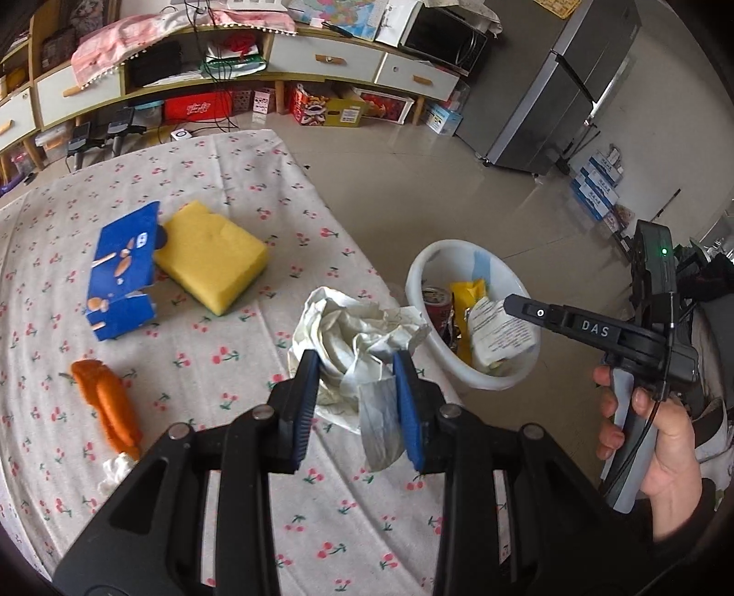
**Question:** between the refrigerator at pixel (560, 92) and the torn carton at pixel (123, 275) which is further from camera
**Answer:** The refrigerator is further.

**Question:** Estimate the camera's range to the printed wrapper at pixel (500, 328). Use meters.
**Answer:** I'd say 0.240 m.

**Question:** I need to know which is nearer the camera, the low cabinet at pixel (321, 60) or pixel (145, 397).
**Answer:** Going with pixel (145, 397).

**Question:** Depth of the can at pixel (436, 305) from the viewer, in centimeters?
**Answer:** Approximately 29.0 cm.

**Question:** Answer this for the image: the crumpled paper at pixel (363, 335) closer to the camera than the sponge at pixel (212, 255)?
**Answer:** Yes.

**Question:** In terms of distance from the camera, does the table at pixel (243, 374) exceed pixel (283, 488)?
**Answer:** Yes.

